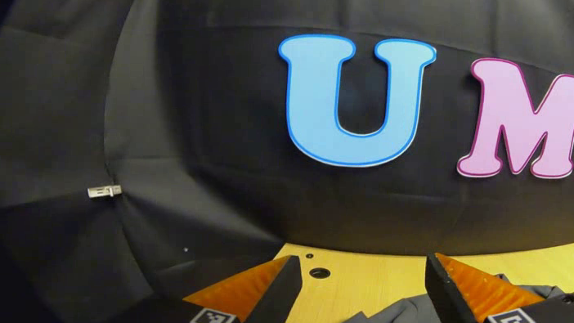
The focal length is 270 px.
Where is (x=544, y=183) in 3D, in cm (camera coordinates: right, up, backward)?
(64.3, -8.5, -42.5)

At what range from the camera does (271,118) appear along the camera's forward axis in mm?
589

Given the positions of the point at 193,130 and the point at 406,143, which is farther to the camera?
the point at 193,130

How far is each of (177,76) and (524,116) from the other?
86.5 cm

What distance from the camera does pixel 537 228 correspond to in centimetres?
47.2

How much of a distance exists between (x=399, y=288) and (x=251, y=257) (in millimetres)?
442

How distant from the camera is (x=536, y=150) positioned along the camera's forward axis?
0.41 meters

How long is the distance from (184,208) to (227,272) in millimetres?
256

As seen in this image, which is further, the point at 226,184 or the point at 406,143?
the point at 226,184

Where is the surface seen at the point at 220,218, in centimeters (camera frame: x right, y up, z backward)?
(-20.0, -18.5, -73.2)

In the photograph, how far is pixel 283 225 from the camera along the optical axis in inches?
28.47

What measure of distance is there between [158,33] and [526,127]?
987 mm

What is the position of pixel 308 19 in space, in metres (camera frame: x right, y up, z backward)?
(0.026, 0.344, -0.489)

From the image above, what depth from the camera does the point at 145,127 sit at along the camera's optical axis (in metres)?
0.63

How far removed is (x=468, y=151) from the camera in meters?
0.48

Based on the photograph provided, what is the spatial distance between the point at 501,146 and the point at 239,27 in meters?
0.69

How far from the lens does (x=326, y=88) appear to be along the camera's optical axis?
0.52m

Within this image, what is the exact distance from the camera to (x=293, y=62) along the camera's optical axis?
0.52 meters

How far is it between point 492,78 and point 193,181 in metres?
0.81

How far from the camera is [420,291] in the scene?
1.654 feet

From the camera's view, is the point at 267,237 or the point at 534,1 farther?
the point at 267,237
